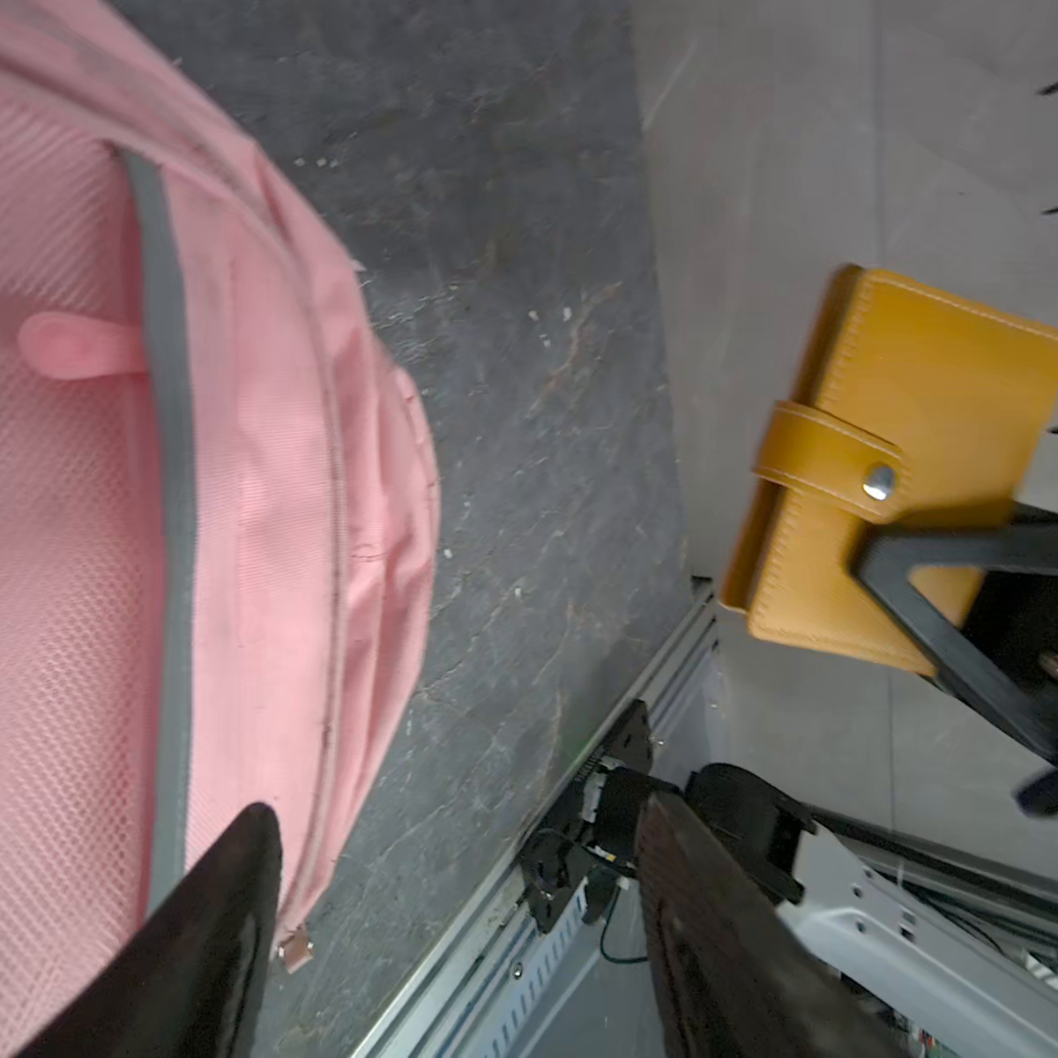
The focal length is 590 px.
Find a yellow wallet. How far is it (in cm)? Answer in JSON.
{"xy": [907, 431], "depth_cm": 17.9}
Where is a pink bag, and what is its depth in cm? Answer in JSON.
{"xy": [32, 494], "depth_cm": 13.1}
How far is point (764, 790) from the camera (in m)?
0.416
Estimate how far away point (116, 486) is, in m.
0.136
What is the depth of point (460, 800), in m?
0.378
